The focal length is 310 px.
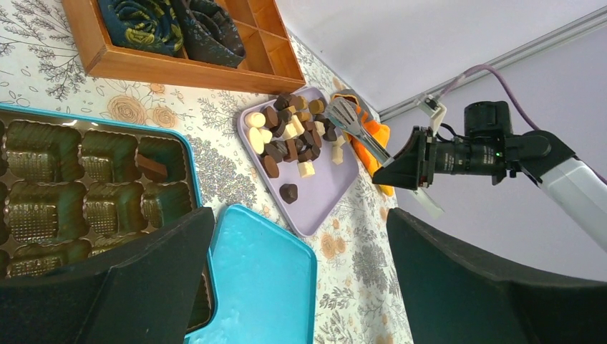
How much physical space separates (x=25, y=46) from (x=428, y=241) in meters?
0.357

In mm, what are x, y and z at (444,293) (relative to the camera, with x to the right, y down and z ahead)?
(41, 35, 90)

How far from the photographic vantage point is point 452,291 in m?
0.085

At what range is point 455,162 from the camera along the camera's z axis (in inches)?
19.81

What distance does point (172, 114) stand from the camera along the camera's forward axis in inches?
14.44

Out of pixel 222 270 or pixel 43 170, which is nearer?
pixel 43 170

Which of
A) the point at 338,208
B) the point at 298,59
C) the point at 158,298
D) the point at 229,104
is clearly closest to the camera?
the point at 158,298

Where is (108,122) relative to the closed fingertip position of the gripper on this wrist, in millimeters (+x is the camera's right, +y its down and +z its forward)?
(-157, -62, 98)

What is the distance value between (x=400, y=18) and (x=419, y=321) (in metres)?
0.756

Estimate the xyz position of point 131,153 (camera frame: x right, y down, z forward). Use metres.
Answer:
(-0.155, -0.020, 0.273)

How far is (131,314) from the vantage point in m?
0.079

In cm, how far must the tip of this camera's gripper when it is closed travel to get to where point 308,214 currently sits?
36.9

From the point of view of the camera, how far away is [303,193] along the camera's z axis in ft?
1.714

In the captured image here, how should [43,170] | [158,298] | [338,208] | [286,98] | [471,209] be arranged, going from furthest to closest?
[471,209]
[338,208]
[286,98]
[43,170]
[158,298]

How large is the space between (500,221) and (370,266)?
15.32 inches

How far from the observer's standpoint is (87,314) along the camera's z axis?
0.063m

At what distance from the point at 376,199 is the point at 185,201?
55.3cm

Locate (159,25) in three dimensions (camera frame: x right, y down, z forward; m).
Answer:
(-0.162, -0.166, 0.339)

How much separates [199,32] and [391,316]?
0.613 meters

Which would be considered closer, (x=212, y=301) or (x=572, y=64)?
(x=212, y=301)

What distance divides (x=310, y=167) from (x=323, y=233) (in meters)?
0.118

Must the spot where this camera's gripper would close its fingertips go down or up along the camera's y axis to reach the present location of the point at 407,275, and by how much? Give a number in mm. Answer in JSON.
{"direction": "down", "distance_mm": 21}

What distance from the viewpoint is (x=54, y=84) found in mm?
276

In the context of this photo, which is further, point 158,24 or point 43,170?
point 158,24

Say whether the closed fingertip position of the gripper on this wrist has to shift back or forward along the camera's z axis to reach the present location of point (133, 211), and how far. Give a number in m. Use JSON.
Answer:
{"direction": "forward", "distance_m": 0.120}

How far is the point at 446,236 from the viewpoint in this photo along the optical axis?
0.341 ft

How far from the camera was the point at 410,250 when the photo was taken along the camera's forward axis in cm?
11.7
